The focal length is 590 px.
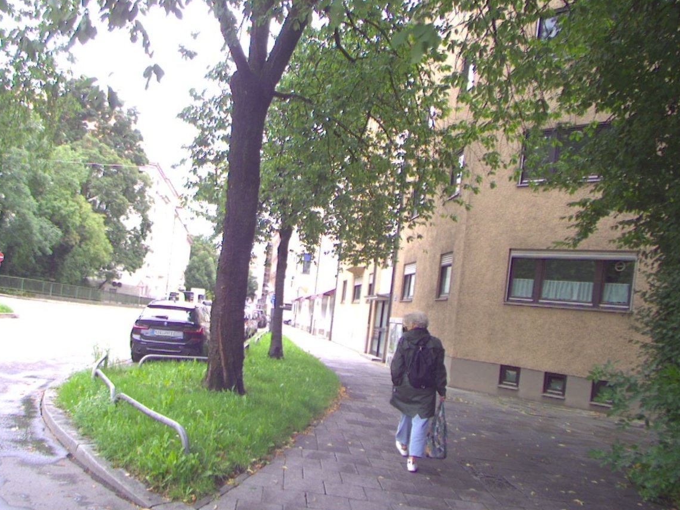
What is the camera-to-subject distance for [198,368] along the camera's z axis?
386 inches

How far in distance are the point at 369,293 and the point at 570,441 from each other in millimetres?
18316

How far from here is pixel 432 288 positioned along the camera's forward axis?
18.0 meters

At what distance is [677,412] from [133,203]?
61998 millimetres

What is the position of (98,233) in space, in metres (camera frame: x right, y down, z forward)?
(-21.00, -1.88, 48.93)

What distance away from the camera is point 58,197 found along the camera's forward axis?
148 ft

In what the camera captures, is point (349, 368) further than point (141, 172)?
No

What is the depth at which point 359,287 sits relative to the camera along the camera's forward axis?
100ft

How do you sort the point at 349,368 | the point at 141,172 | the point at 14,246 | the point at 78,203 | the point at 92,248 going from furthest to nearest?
the point at 141,172, the point at 78,203, the point at 92,248, the point at 14,246, the point at 349,368

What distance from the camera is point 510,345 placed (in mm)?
14722

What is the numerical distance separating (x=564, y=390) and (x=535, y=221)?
385cm

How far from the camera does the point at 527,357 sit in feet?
47.4

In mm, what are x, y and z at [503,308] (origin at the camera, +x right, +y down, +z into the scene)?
(3890, 1299, 14979)

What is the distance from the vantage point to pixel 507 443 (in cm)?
838

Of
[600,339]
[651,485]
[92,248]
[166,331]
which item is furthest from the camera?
[92,248]

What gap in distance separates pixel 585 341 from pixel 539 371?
119 cm

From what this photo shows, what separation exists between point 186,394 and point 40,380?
3435mm

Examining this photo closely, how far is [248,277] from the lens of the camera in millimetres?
8126

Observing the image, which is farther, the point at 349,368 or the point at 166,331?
the point at 349,368

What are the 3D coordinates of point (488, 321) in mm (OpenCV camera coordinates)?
(3598, 1615, 15129)

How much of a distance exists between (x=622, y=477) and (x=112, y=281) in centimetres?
6513

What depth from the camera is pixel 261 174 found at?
26.7 ft
